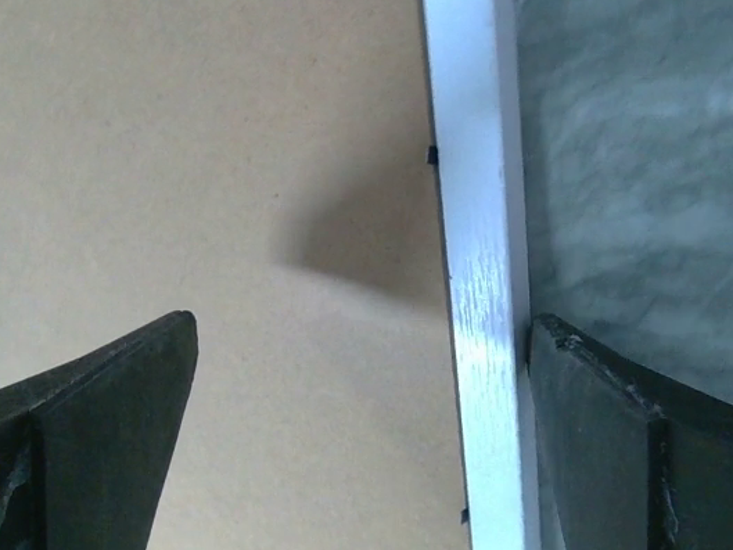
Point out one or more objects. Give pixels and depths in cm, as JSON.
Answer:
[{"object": "board", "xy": [133, 128], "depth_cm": 19.5}]

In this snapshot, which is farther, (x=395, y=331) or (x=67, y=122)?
(x=67, y=122)

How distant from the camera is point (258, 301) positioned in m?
0.192

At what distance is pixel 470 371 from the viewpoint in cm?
15.6

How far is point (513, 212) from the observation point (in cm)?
14.0

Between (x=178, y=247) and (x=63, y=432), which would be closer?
(x=63, y=432)

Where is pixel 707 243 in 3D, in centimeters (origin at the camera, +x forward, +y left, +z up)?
(12.7, -7.3, 0.7)

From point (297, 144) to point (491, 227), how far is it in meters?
0.059

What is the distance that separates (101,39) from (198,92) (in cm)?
4.2

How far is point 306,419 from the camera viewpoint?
19.8cm

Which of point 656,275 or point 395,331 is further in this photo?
point 395,331

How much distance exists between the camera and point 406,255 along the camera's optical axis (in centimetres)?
15.9

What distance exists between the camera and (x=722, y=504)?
6.3 centimetres

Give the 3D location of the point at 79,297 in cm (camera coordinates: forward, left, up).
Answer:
(24.1, 11.4, -0.9)

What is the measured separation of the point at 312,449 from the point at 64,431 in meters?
0.120

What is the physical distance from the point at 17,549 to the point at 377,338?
106 mm

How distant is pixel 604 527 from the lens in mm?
97

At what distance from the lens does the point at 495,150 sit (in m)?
0.135
